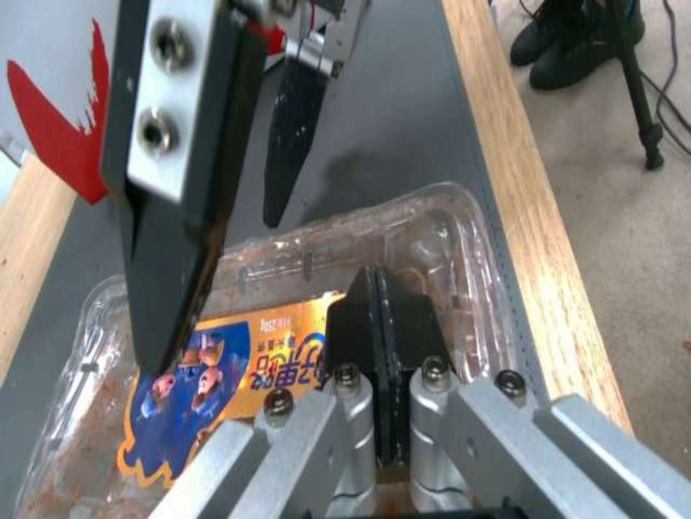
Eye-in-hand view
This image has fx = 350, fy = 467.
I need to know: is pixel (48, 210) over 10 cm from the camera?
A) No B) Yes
B
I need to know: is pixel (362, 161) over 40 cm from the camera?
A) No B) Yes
A
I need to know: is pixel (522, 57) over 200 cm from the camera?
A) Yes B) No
B
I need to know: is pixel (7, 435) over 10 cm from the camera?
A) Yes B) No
A
